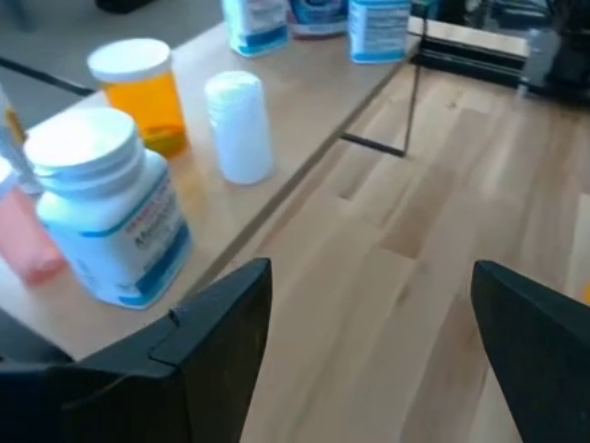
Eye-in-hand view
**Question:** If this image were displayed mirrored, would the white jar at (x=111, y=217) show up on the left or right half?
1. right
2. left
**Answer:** 1

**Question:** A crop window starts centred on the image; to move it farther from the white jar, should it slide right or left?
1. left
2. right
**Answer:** 2

